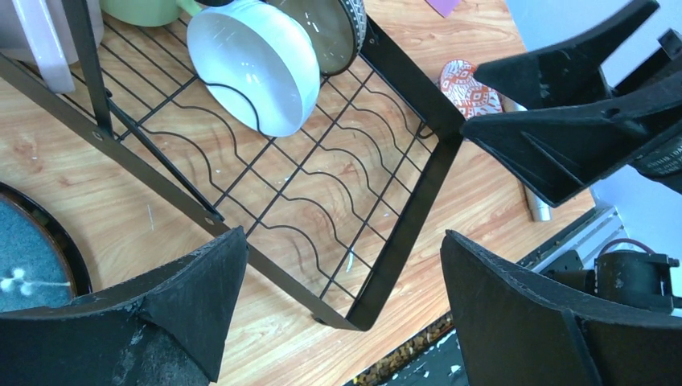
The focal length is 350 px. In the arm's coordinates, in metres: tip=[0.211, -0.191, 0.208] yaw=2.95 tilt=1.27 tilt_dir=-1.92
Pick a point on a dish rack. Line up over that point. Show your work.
Dish rack: at (327, 190)
Where the gripper would land: (242, 279)
Error right in the picture ≈ 0.081 m
Error up in the picture ≈ 0.100 m
Picture right, in the arm's axes = (cos(yaw), sin(yaw)) = (cos(2.95), sin(2.95)) = (-0.982, 0.190)
Picture up, in the arm's axes = (-sin(yaw), cos(yaw)) = (-0.190, -0.982)
Move = error right · picture right + error up · picture up = 0.081 · (-0.982, 0.190) + 0.100 · (-0.190, -0.982) = (-0.099, -0.083) m
New position = tip + move = (0.211, -0.191) + (-0.099, -0.083) = (0.112, -0.274) m
Length of the move = √((-0.099)² + (-0.083)²) = 0.129 m
Already lined up (within 0.02 m)? 0.129 ≥ 0.02, so no
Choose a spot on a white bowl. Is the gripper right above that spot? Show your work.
White bowl: at (252, 52)
Where the gripper would land: (242, 279)
Error right in the picture ≈ -0.027 m, ignoring height (the point only appears right of the landing spot because of the viewpoint)
Error up in the picture ≈ 0.192 m
Picture right, in the arm's axes = (cos(yaw), sin(yaw)) = (cos(2.95), sin(2.95)) = (-0.982, 0.190)
Picture up, in the arm's axes = (-sin(yaw), cos(yaw)) = (-0.190, -0.982)
Move = error right · picture right + error up · picture up = -0.027 · (-0.982, 0.190) + 0.192 · (-0.190, -0.982) = (-0.010, -0.194) m
New position = tip + move = (0.211, -0.191) + (-0.010, -0.194) = (0.201, -0.385) m
Length of the move = √((-0.010)² + (-0.194)²) = 0.194 m
Lined up (within 0.02 m)? 0.194 ≥ 0.02, so no
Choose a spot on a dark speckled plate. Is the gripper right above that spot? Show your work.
Dark speckled plate: at (43, 273)
Where the gripper would land: (242, 279)
Error right in the picture ≈ -0.130 m
Error up in the picture ≈ -0.010 m
Picture right, in the arm's axes = (cos(yaw), sin(yaw)) = (cos(2.95), sin(2.95)) = (-0.982, 0.190)
Picture up, in the arm's axes = (-sin(yaw), cos(yaw)) = (-0.190, -0.982)
Move = error right · picture right + error up · picture up = -0.130 · (-0.982, 0.190) + (-0.010) · (-0.190, -0.982) = (0.130, -0.015) m
New position = tip + move = (0.211, -0.191) + (0.130, -0.015) = (0.341, -0.206) m
Length of the move = √(0.130² + (-0.015)²) = 0.131 m
Lined up (within 0.02 m)? 0.131 ≥ 0.02, so no
